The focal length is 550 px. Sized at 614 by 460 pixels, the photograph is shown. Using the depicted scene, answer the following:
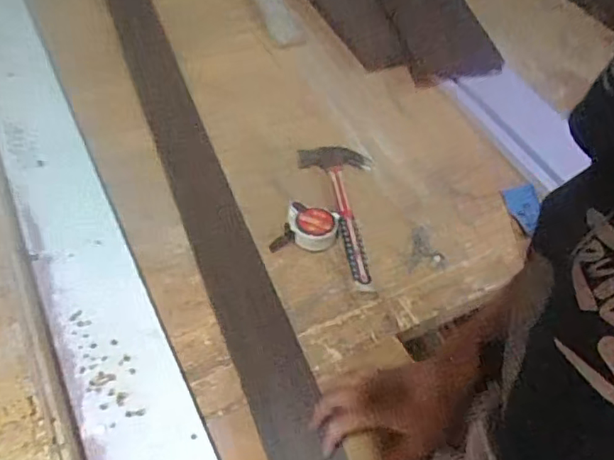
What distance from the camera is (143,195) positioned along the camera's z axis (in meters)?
0.810

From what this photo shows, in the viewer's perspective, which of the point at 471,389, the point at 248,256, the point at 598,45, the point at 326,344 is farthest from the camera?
the point at 598,45

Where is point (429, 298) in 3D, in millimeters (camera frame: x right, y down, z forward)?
(166, 93, 740)

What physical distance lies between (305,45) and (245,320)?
647 millimetres

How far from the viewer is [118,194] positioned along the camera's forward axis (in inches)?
31.69

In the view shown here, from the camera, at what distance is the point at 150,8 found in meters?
0.994

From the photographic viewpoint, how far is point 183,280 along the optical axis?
0.729 m

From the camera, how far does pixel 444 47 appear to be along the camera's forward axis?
1.045m

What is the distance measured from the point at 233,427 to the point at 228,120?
499 mm

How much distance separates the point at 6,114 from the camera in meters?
0.869

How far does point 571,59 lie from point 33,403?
3.693ft

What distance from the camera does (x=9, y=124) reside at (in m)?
0.858

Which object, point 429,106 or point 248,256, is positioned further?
point 429,106

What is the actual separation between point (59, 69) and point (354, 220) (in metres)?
0.635

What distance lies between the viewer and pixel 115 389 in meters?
0.617

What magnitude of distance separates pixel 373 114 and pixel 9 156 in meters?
0.607

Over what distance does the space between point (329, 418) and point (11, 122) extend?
26.67 inches

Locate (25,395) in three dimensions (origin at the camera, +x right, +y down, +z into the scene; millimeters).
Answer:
(-324, 191, 625)

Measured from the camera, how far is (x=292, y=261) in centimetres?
76.0

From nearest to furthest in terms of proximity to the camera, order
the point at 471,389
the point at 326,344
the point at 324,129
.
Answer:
the point at 471,389, the point at 326,344, the point at 324,129

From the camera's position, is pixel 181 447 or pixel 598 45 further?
pixel 598 45

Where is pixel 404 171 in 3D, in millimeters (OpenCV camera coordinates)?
(159, -95, 885)

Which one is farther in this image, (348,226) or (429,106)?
(429,106)
